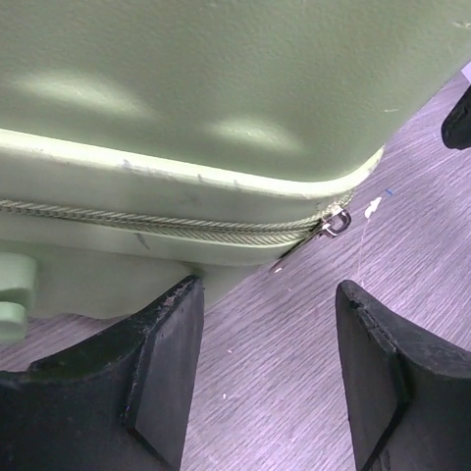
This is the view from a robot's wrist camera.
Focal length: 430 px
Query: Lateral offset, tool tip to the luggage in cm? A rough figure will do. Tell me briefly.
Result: From here, 3 centimeters left.
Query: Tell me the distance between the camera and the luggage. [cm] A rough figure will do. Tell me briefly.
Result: The camera is 8 centimeters from the luggage.
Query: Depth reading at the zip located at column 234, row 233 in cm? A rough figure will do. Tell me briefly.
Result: Roughly 11 centimeters.
